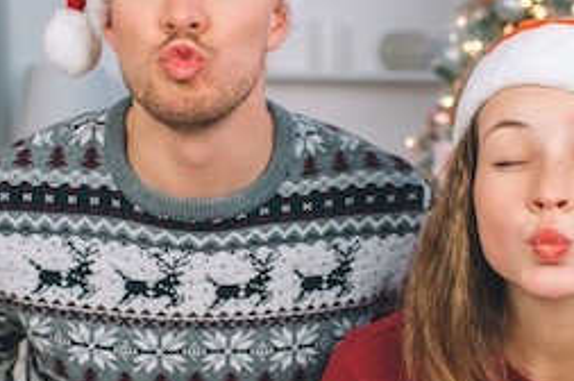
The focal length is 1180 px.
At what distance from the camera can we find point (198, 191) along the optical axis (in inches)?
48.8

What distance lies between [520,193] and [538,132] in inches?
2.3

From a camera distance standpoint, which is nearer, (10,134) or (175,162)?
(175,162)

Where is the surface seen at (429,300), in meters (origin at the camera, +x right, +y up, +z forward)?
(0.14, -0.11, 1.16)

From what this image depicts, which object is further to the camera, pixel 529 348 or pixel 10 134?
pixel 10 134

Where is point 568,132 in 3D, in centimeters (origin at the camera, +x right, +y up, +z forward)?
(26, 5, 107)

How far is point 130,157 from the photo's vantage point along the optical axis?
4.18 feet

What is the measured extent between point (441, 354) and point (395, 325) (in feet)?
0.28

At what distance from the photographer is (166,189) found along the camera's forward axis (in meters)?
1.25

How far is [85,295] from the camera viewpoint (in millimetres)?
1242

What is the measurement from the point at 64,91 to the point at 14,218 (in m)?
1.06

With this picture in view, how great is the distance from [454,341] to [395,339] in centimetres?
8

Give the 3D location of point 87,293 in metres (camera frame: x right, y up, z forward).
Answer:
(-0.21, -0.11, 1.24)

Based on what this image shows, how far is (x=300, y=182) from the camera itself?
1268mm

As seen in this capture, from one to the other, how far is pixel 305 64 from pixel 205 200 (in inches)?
96.6

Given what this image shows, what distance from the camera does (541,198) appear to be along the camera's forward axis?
105 cm

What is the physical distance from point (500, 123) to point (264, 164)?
0.28m

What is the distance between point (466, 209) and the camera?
1.16 metres

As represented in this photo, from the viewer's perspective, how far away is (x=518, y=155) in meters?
1.08

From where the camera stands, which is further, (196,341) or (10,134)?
(10,134)

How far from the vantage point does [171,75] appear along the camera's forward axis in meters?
1.18
